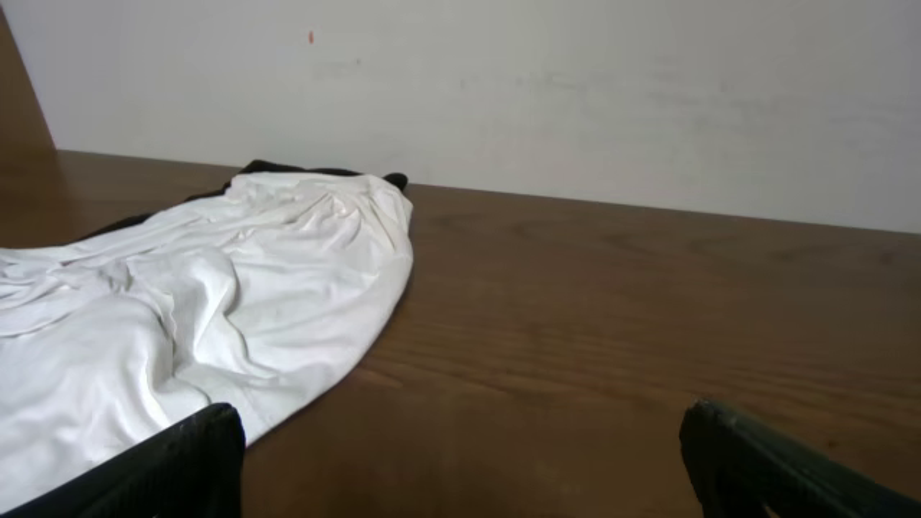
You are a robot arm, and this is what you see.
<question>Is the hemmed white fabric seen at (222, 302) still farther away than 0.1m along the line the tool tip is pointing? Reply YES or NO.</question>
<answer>YES.</answer>
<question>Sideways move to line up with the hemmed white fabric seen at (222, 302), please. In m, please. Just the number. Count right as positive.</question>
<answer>-0.173</answer>
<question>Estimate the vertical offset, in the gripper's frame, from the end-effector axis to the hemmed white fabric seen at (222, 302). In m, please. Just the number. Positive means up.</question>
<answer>-0.103</answer>
